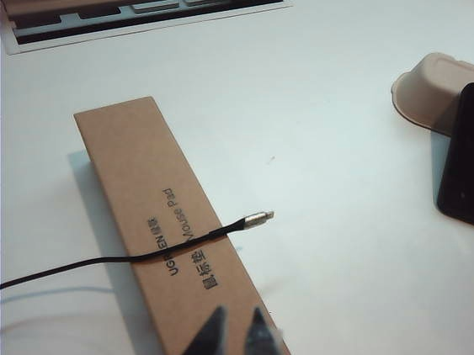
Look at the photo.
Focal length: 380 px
> For alignment with the off-white tray at (x=434, y=88), is a rightward move of the end effector required? Answer yes or no.
yes
> fingers to the box at (x=173, y=235) how far
7.2 inches
> Please estimate how far the off-white tray at (x=434, y=88) lies ahead of the gripper tips along its pointing axis.
15.2 inches
